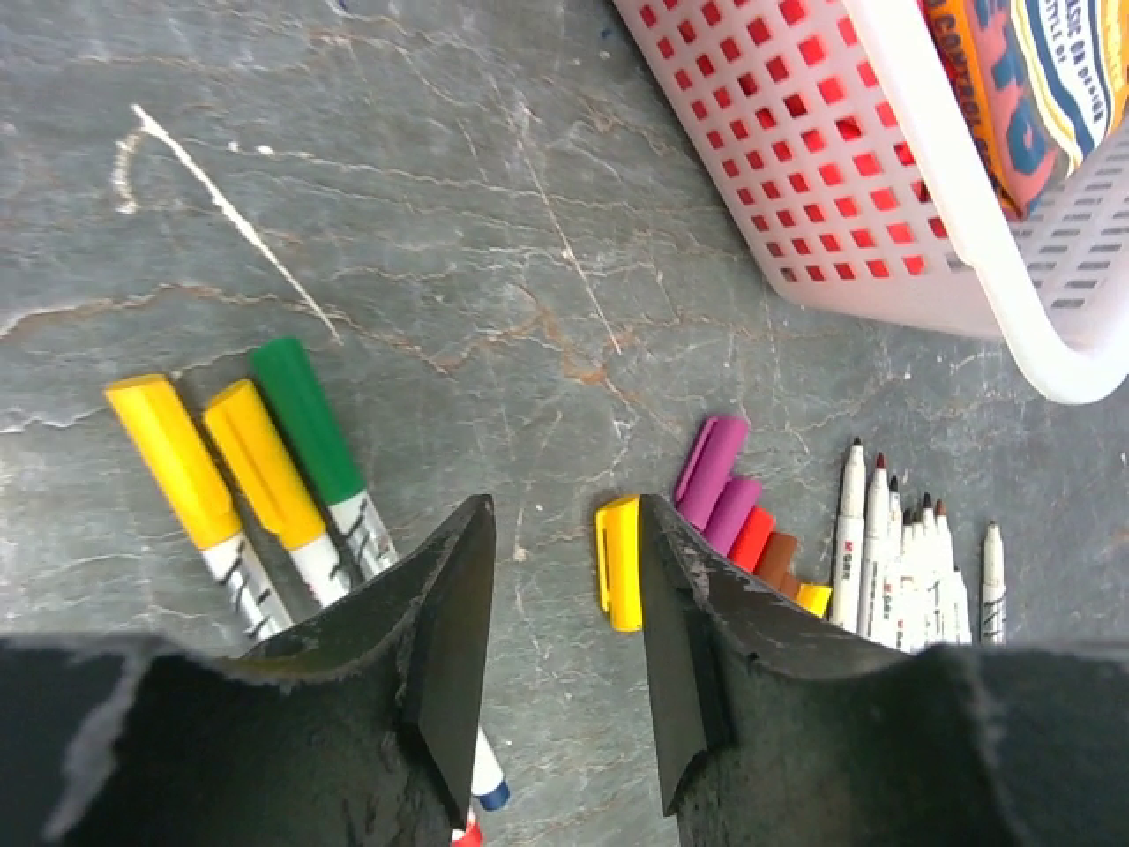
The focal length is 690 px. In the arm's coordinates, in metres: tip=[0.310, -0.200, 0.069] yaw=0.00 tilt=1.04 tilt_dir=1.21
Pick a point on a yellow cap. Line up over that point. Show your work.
Yellow cap: at (147, 404)
Where the gripper would land: (463, 500)
Offset right in the picture ≈ -0.078 m
Offset up in the picture ≈ 0.023 m
Picture right, in the arm's axes = (cos(yaw), sin(yaw)) = (cos(0.00), sin(0.00)) = (1.000, 0.000)
Picture up, in the arm's axes = (-sin(yaw), cos(yaw)) = (0.000, 1.000)
Move = offset right × picture right + offset up × picture up = -0.078 × (1.000, 0.000) + 0.023 × (0.000, 1.000) = (-0.078, 0.023) m
Target = tip + move = (0.310, -0.200) + (-0.078, 0.023) = (0.232, -0.177) m
Distance to move = √((-0.078)² + 0.023²) = 0.081 m
Lined up before moving (within 0.02 m)? 0.081 ≥ 0.02, so no
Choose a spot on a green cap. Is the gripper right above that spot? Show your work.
Green cap: at (279, 362)
Where the gripper would land: (463, 500)
Offset right in the picture ≈ -0.052 m
Offset up in the picture ≈ 0.034 m
Picture right, in the arm's axes = (cos(yaw), sin(yaw)) = (cos(0.00), sin(0.00)) = (1.000, 0.000)
Picture up, in the arm's axes = (-sin(yaw), cos(yaw)) = (0.000, 1.000)
Move = offset right × picture right + offset up × picture up = -0.052 × (1.000, 0.000) + 0.034 × (0.000, 1.000) = (-0.052, 0.034) m
Target = tip + move = (0.310, -0.200) + (-0.052, 0.034) = (0.258, -0.166) m
Distance to move = √((-0.052)² + 0.034²) = 0.062 m
Lined up (within 0.02 m)? 0.062 ≥ 0.02, so no
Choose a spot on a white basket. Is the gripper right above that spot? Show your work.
White basket: at (801, 97)
Where the gripper would land: (463, 500)
Offset right in the picture ≈ 0.063 m
Offset up in the picture ≈ 0.104 m
Picture right, in the arm's axes = (cos(yaw), sin(yaw)) = (cos(0.00), sin(0.00)) = (1.000, 0.000)
Picture up, in the arm's axes = (-sin(yaw), cos(yaw)) = (0.000, 1.000)
Move = offset right × picture right + offset up × picture up = 0.063 × (1.000, 0.000) + 0.104 × (0.000, 1.000) = (0.063, 0.104) m
Target = tip + move = (0.310, -0.200) + (0.063, 0.104) = (0.373, -0.096) m
Distance to move = √(0.063² + 0.104²) = 0.122 m
Lined up (within 0.02 m)? 0.122 ≥ 0.02, so no
